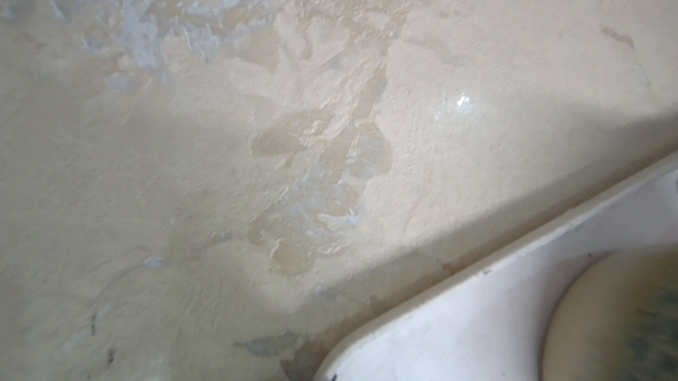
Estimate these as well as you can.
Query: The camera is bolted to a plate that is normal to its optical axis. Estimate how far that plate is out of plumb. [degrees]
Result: 75°.
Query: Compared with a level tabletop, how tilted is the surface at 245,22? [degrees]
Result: 0°.
